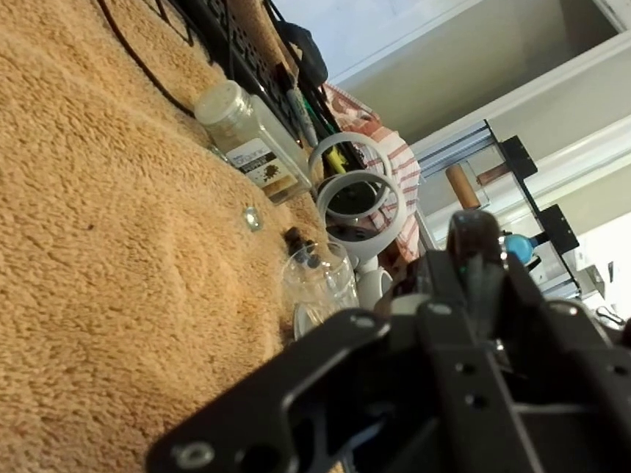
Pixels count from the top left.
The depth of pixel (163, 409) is 22.7 cm.
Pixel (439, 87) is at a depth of 411.1 cm.
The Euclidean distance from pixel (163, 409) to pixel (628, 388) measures 18.6 cm.
